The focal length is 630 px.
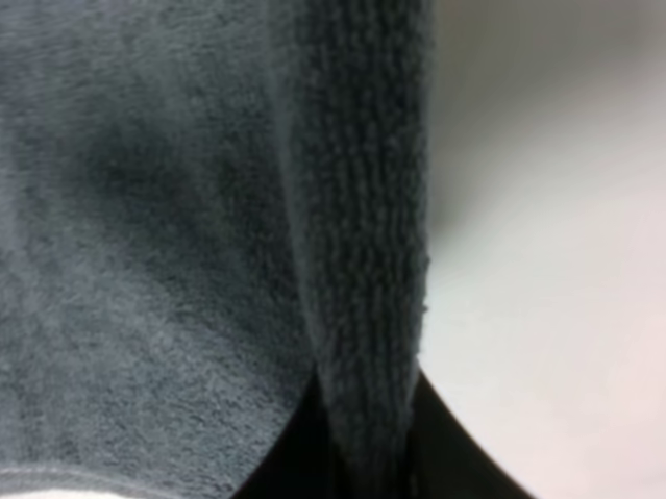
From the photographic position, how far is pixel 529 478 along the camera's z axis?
20.8cm

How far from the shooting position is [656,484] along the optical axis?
211 mm

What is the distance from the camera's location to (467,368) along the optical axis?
19.8 cm

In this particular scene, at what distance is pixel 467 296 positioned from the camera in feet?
0.63

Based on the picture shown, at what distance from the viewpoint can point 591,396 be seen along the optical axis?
0.20 metres

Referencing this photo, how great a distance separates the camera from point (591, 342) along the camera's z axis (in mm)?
198

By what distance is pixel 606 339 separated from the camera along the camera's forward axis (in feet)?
0.65

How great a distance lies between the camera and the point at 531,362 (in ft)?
0.65

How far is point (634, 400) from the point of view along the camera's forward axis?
20.4cm
